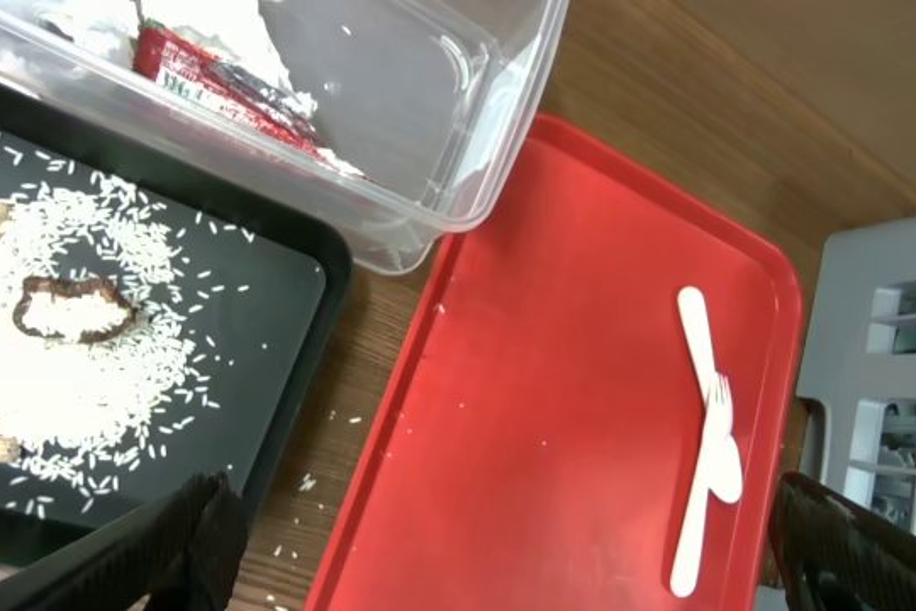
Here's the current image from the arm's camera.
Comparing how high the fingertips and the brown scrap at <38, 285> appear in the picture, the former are lower.
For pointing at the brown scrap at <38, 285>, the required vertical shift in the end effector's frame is down.
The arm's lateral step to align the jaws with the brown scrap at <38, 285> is 21.3 cm left.
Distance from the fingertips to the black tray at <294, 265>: 25.8 cm.
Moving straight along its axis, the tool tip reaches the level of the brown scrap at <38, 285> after 15.4 cm.
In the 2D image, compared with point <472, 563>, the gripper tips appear higher.
